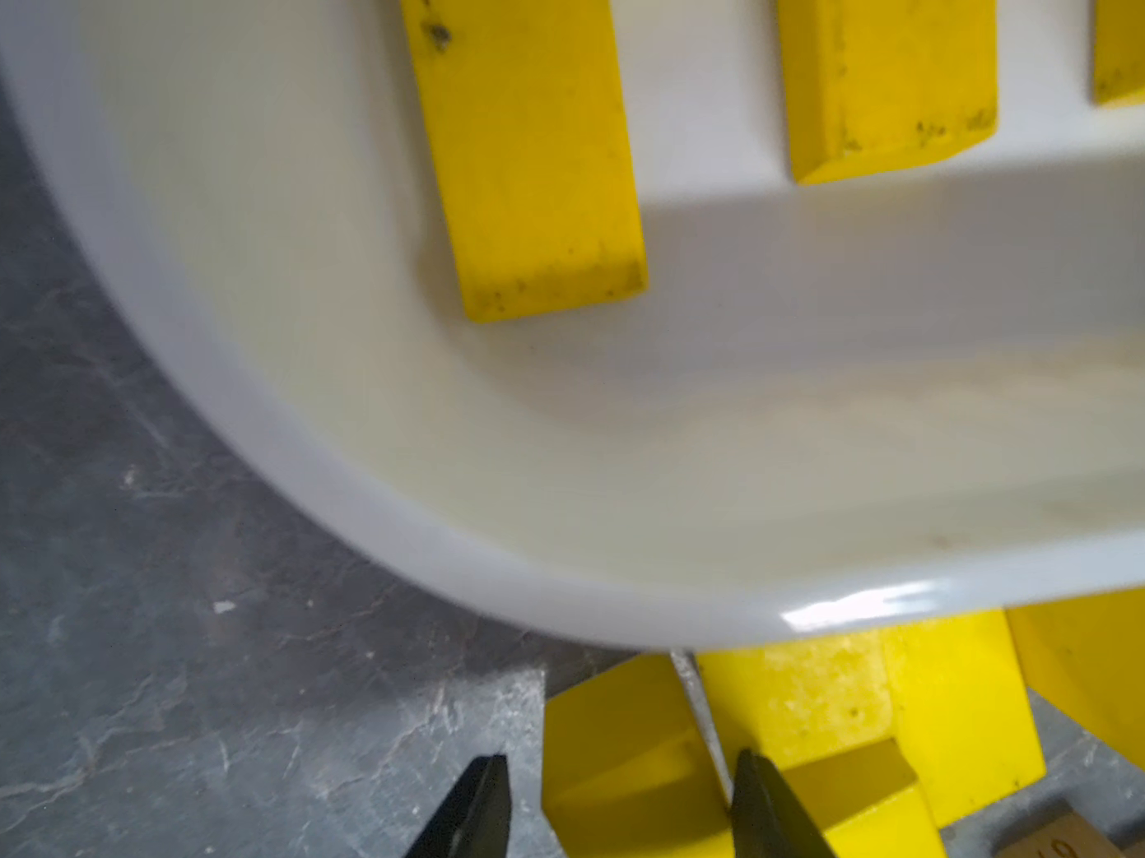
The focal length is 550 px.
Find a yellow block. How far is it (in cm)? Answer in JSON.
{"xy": [516, 63], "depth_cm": 7.9}
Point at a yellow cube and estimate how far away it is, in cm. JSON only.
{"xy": [631, 783], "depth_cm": 9.7}
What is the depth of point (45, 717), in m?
0.108
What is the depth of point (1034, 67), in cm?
10.1
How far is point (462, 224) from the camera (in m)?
0.083
